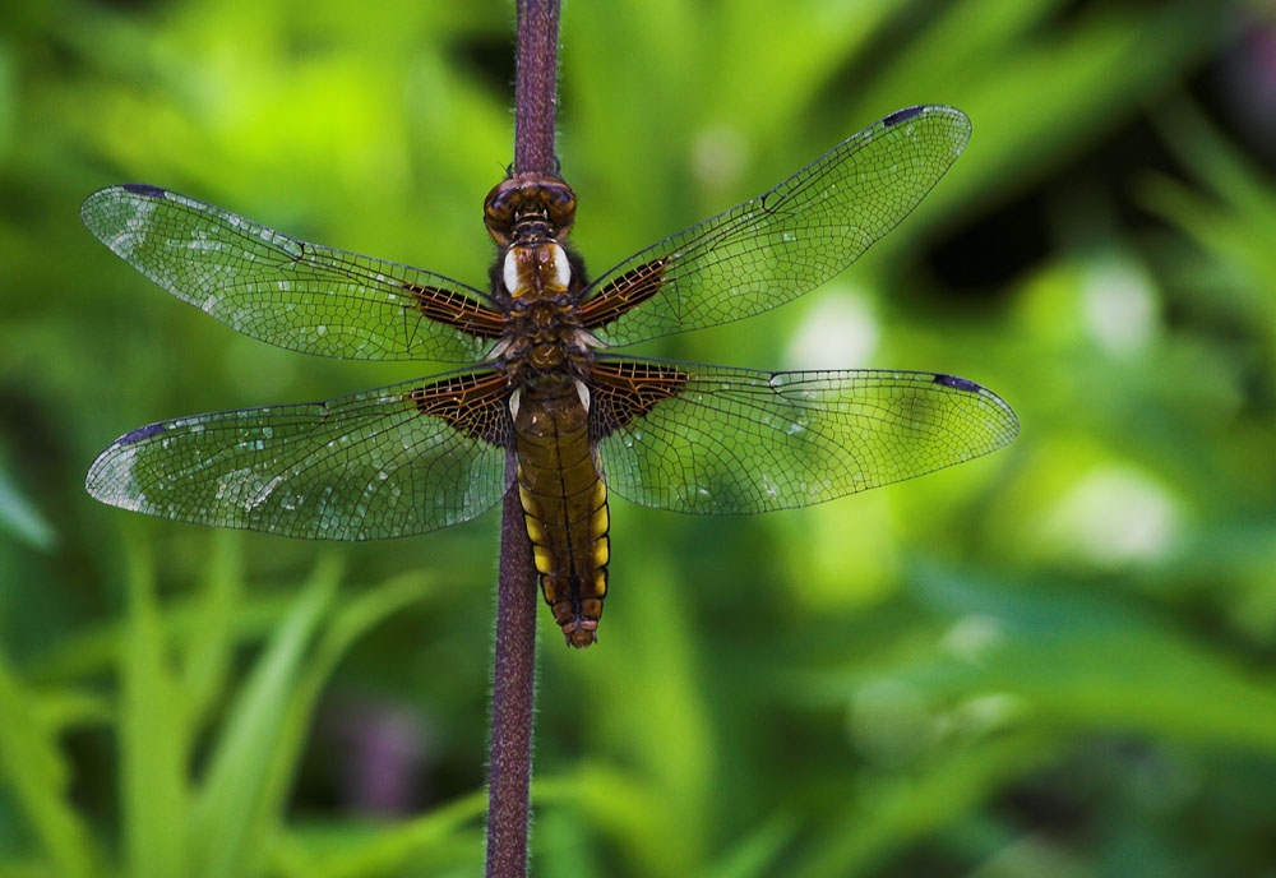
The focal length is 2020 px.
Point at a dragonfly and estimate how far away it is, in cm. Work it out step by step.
Location: (546, 368)
Opposite edges: (93, 463), (993, 393)
Size in pixels = sqrt((993 - 93)**2 + (463 - 393)**2) = 903 px
True size ~ 7.3 cm
Distance from the camera = focal length * true size / size in pixels = 2020 * 7.3 / 903 = 16.3 cm
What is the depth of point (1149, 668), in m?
0.211
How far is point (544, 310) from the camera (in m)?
0.153
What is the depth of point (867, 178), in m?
0.164
